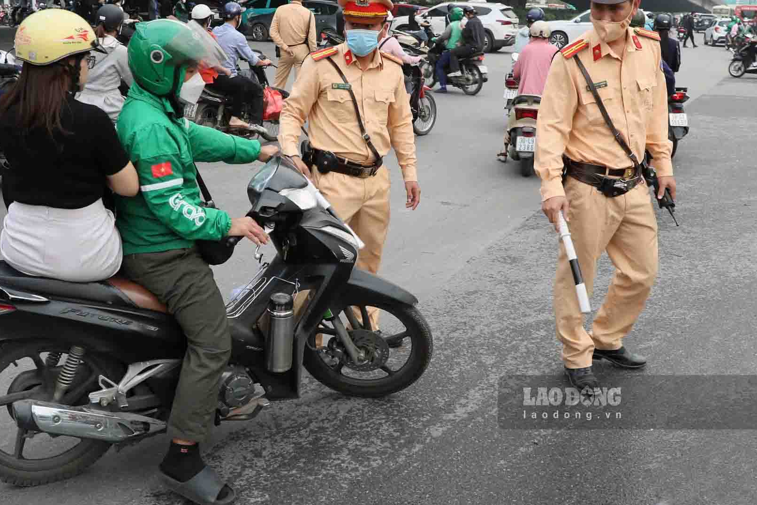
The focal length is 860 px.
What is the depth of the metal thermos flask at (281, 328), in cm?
337.7
